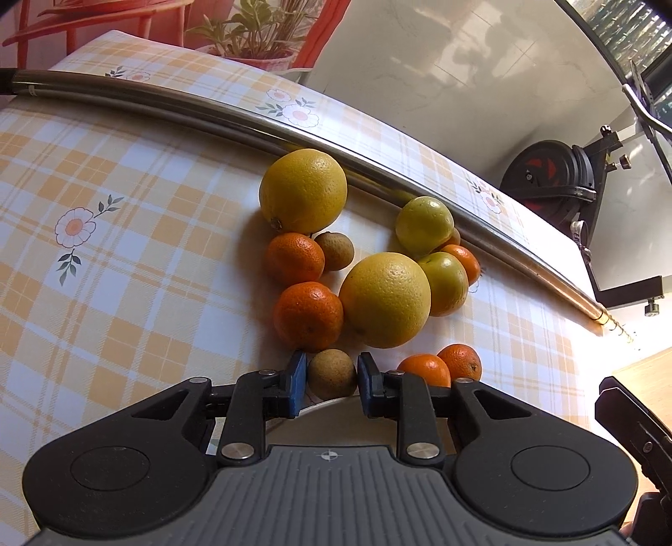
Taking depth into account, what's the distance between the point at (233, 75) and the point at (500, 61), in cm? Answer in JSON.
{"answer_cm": 123.0}
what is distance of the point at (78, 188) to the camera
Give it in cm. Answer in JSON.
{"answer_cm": 16.0}
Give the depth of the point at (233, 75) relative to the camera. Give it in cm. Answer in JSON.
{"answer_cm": 28.0}
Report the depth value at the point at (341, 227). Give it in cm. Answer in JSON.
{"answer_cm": 24.0}
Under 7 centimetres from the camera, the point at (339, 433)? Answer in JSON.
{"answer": false}
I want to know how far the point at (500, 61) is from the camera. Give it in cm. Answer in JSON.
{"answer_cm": 90.5}
